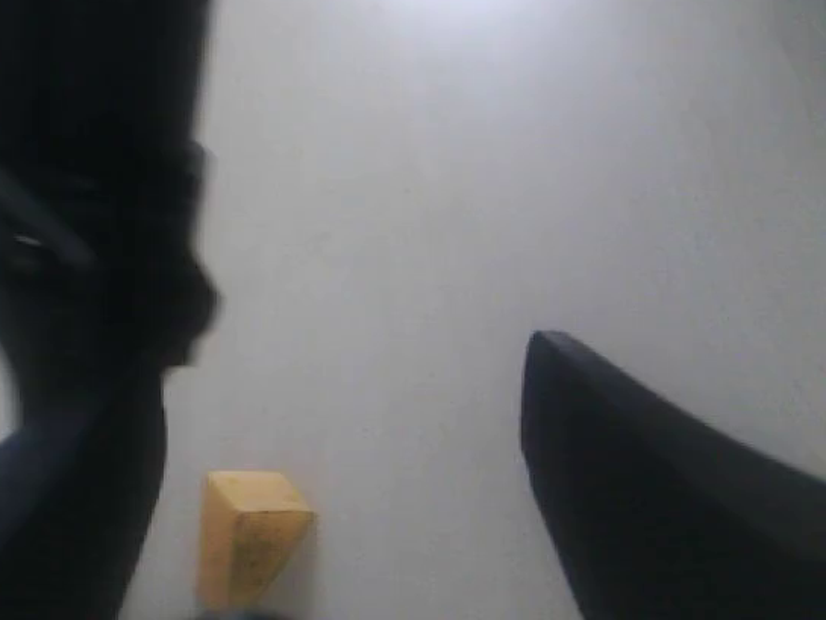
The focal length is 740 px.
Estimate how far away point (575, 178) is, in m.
0.411
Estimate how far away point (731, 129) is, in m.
0.380
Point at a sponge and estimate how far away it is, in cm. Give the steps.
Location: (246, 535)
Edge pixels: (199, 539), (301, 544)
Size in the image = √((301 - 199)² + (544 - 539)²) = 102 px
True size ≈ 4.9 cm
Depth = focal length · true size / size in the image = 740 · 4.9 / 102 = 35.5 cm
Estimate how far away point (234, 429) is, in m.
0.432
